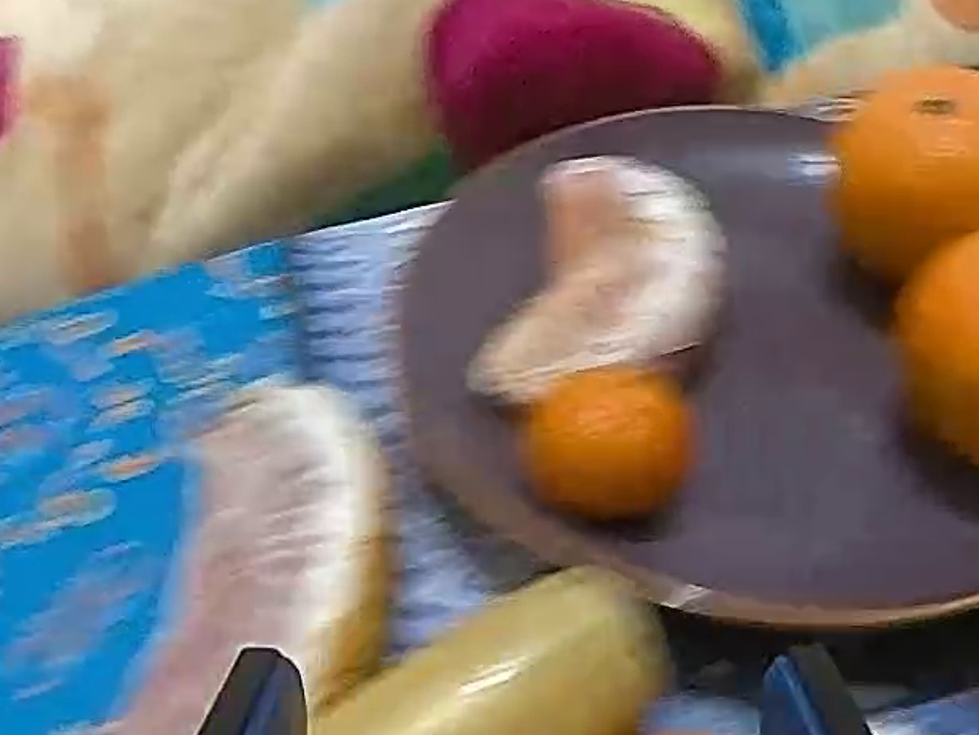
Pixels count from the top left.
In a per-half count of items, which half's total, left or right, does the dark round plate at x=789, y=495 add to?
right

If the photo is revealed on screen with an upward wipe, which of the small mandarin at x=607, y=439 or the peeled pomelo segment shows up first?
the small mandarin

